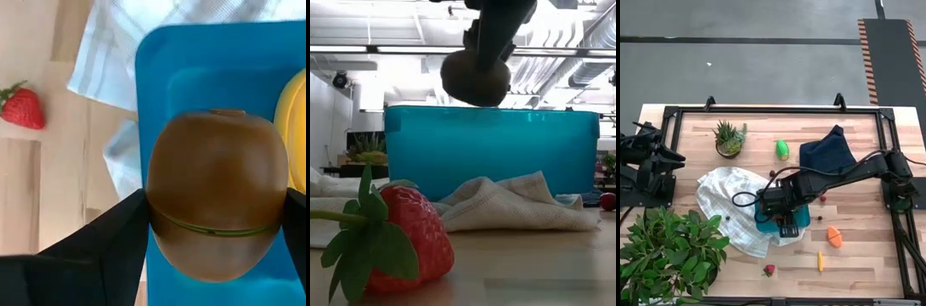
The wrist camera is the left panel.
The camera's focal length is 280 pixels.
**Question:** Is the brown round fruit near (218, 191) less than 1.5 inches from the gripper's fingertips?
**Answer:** Yes.

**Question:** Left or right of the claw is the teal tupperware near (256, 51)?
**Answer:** Right.

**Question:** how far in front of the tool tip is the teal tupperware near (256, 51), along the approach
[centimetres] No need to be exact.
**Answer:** 9 centimetres.

